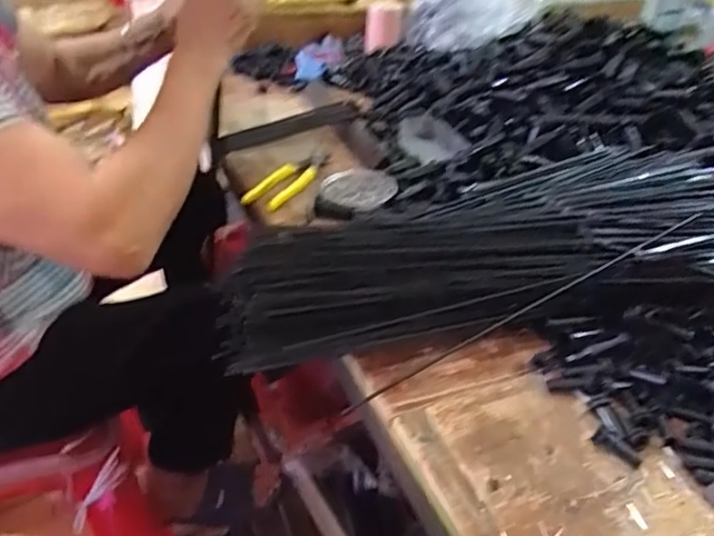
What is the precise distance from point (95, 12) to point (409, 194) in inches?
77.78

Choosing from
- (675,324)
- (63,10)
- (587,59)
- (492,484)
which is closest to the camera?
(492,484)

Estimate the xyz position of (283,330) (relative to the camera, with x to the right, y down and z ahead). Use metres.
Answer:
(-0.061, 0.052, 0.503)

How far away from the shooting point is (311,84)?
1041 millimetres

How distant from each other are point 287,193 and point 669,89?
0.53 m

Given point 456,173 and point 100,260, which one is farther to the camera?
point 456,173

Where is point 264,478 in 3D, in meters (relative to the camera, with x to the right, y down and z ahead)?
(-0.158, 0.361, 1.041)

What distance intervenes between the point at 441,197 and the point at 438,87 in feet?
0.98

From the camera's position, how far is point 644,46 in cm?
86.3

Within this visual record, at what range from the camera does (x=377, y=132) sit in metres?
0.90

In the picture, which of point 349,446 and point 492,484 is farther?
point 349,446

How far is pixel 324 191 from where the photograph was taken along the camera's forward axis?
2.422 feet

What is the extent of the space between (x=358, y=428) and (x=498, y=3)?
2.584 feet

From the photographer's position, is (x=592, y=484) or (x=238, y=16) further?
(x=238, y=16)

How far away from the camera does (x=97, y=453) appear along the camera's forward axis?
2.646ft

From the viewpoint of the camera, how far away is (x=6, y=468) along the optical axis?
75.2 centimetres

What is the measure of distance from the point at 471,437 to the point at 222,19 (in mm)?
491

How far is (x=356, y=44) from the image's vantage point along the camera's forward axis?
3.854 feet

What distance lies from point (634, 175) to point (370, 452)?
2.117 ft

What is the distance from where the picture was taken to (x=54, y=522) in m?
1.13

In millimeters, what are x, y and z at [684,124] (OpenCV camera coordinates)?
(418, -182, 773)

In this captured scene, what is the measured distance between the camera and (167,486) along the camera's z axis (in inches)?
38.41

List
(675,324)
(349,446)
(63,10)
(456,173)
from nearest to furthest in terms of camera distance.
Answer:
(675,324) → (456,173) → (349,446) → (63,10)
